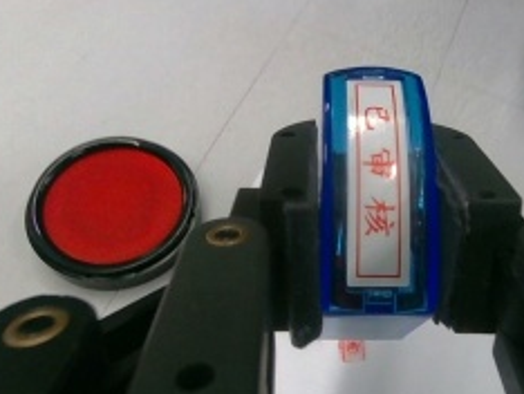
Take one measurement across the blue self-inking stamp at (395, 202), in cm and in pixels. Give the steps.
Real size ≈ 2.0 cm
Edges: (321, 202), (437, 202)
Size in pixels = 437 − 321 = 116 px
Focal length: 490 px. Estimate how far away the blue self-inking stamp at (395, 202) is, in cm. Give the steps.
Distance from the camera = focal length × real size ÷ size in pixels = 490 × 2.0 ÷ 116 = 8.4 cm
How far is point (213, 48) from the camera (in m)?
0.27
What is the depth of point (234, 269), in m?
0.07
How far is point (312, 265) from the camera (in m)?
0.08
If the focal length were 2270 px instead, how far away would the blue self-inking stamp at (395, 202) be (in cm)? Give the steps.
Distance from the camera = focal length × real size ÷ size in pixels = 2270 × 2.0 ÷ 116 = 39.1 cm
